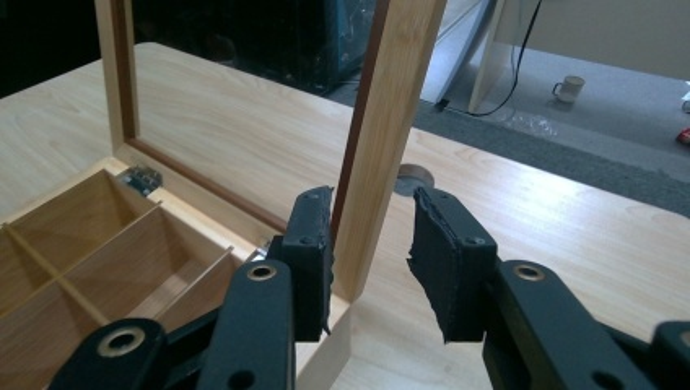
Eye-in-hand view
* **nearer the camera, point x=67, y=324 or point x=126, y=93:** Point x=67, y=324
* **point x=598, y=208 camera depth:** 328 millimeters
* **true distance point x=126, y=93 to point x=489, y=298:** 273 millimeters
